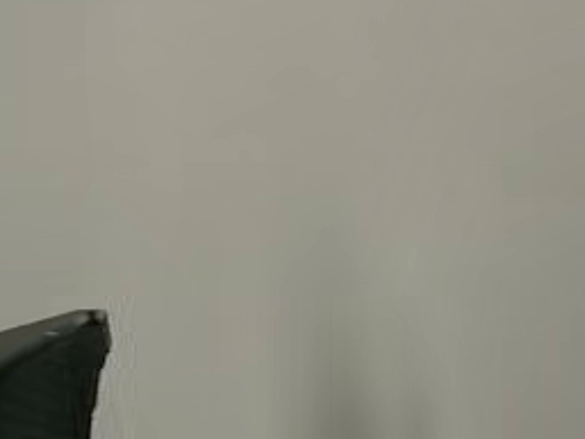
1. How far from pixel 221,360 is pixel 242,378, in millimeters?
6 millimeters.
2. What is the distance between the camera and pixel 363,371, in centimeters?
17.5 centimeters.
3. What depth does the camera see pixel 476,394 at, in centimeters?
17.0 centimeters.
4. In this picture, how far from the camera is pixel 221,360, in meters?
0.180 meters.
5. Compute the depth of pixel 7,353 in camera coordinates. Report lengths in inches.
3.1 inches.
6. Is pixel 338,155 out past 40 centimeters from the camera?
No.
